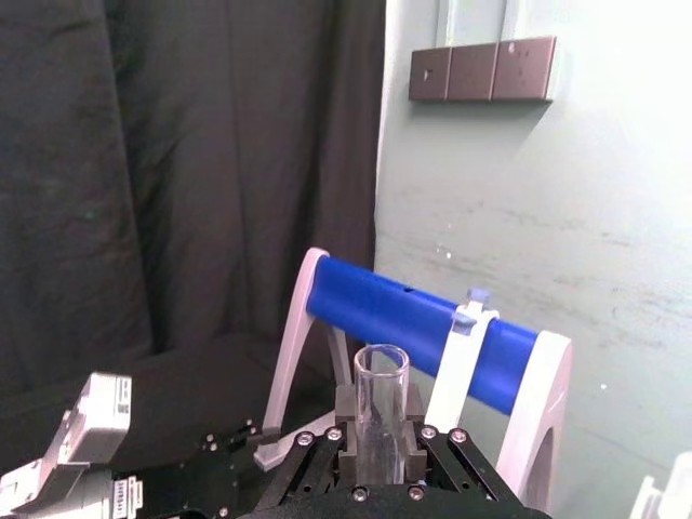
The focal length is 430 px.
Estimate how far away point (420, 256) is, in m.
0.931
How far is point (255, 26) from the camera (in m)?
0.721
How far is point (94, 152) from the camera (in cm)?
62.3
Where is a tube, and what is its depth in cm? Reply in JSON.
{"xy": [381, 364], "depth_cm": 14.0}
